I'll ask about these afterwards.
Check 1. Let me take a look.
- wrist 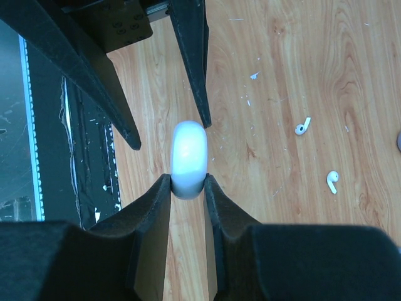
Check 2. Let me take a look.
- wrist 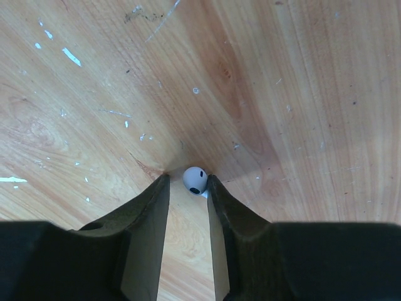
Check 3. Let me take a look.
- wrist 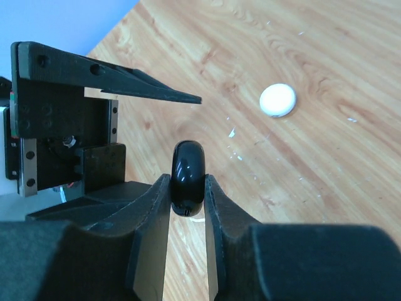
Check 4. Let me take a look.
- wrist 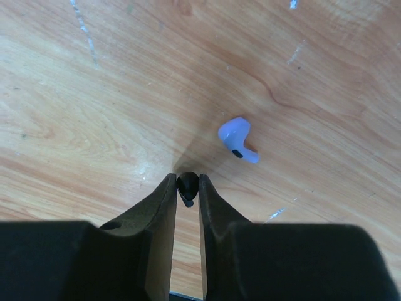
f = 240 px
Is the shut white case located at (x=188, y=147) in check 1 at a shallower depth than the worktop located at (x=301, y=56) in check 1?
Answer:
Yes
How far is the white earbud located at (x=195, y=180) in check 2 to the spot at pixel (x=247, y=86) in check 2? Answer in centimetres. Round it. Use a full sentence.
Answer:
The real-world distance between the white earbud located at (x=195, y=180) in check 2 and the spot at pixel (x=247, y=86) in check 2 is approximately 6 centimeters.
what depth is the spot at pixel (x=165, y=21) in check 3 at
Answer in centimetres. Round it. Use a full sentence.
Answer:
Along the camera's viewing axis, the spot at pixel (x=165, y=21) in check 3 is 55 centimeters out.
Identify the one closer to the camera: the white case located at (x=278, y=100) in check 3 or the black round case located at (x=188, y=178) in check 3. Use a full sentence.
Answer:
Of the white case located at (x=278, y=100) in check 3 and the black round case located at (x=188, y=178) in check 3, the camera is closer to the black round case.
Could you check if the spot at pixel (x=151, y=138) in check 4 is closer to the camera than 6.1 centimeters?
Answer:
No
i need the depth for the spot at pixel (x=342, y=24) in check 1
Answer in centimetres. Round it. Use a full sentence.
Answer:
Along the camera's viewing axis, the spot at pixel (x=342, y=24) in check 1 is 37 centimeters out.
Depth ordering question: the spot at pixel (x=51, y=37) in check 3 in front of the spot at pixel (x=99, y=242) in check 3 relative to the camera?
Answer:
No
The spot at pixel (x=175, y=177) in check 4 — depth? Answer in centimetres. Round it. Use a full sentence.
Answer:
The camera is separated from the spot at pixel (x=175, y=177) in check 4 by 14 centimeters.
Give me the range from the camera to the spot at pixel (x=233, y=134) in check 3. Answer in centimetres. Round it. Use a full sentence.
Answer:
Looking through the camera, the spot at pixel (x=233, y=134) in check 3 is about 38 centimeters away.
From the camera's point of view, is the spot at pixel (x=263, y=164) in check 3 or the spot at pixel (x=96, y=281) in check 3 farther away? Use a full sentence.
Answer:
Comparing the spot at pixel (x=96, y=281) in check 3 with the spot at pixel (x=263, y=164) in check 3, the object at greater depth is the spot at pixel (x=263, y=164) in check 3.
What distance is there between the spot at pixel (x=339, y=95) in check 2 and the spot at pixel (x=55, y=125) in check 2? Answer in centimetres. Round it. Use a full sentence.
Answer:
Taking depth into account, the spot at pixel (x=339, y=95) in check 2 and the spot at pixel (x=55, y=125) in check 2 are 14 centimeters apart.
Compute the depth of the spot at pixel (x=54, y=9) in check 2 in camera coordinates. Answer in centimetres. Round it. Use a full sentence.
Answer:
Looking through the camera, the spot at pixel (x=54, y=9) in check 2 is about 9 centimeters away.
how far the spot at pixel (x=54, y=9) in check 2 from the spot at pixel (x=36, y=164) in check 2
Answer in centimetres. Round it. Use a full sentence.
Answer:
The segment joining the spot at pixel (x=54, y=9) in check 2 and the spot at pixel (x=36, y=164) in check 2 has a length of 9 centimeters.
